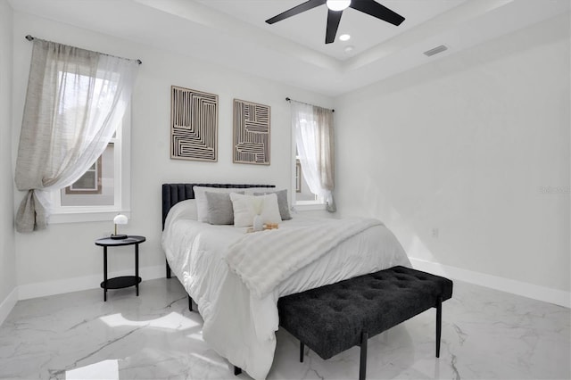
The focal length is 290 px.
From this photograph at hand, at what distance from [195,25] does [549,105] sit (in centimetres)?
355

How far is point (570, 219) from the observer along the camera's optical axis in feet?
8.92

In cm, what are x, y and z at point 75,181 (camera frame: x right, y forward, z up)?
(-208, 291, 8)

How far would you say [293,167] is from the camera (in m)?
4.67

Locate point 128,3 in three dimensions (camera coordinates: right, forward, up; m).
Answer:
(-1.38, 2.58, 1.64)

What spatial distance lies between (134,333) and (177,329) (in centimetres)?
30

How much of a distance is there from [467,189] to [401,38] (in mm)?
1934

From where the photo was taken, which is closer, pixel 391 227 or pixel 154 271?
pixel 154 271

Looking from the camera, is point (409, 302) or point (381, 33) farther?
point (381, 33)

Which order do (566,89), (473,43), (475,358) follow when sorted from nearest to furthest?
(475,358), (566,89), (473,43)

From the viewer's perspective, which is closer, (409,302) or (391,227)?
(409,302)

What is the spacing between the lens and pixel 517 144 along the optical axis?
121 inches

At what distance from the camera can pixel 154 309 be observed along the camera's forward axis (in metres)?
2.55

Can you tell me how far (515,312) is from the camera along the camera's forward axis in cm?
256

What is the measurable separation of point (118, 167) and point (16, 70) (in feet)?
3.85

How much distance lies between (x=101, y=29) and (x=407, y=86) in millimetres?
3731

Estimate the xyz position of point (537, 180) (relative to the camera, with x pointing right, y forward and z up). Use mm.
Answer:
(2515, 2930, 93)

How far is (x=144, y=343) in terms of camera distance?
1985 millimetres

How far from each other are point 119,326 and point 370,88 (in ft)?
14.3

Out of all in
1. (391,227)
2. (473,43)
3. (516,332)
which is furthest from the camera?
(391,227)

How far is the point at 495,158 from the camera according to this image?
10.6ft

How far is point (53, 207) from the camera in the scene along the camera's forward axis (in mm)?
2902

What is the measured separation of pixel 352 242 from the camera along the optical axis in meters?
2.07
